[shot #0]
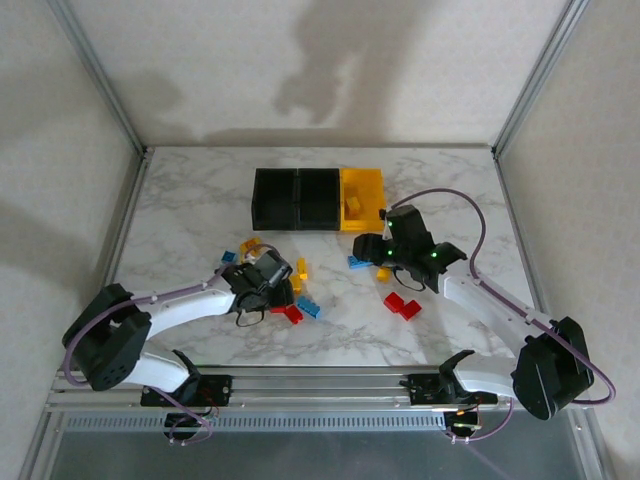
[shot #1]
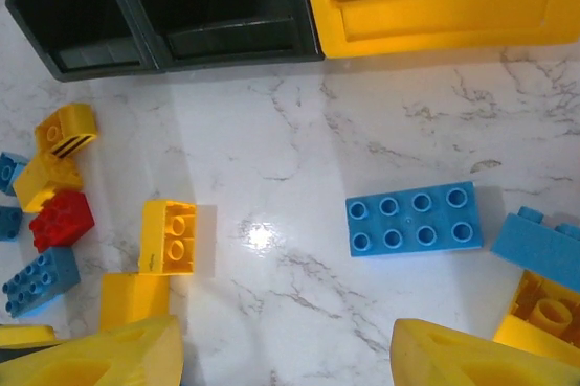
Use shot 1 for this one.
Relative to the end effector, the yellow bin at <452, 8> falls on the right.
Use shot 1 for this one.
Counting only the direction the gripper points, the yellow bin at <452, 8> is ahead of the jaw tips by 136mm.
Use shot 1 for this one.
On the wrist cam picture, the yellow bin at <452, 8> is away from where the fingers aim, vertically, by 64mm up.
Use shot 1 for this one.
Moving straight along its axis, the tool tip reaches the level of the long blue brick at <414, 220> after 107mm.
